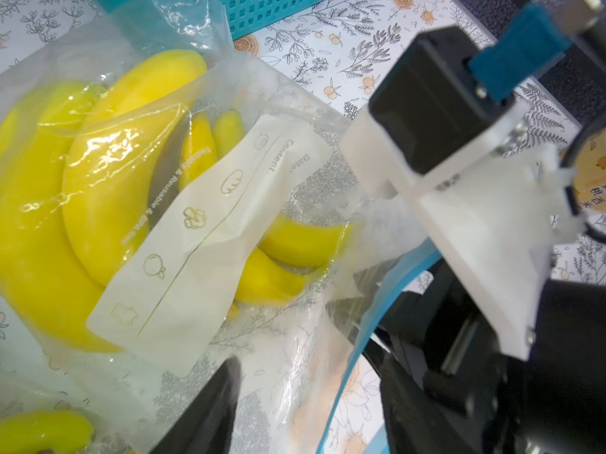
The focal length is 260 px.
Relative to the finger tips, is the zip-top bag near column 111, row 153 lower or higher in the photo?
Higher
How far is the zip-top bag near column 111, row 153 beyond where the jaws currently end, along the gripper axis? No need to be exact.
7 cm
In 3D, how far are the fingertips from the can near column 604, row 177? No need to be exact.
32 cm
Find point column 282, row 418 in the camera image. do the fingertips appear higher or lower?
Higher
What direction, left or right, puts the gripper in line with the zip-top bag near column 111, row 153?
Left
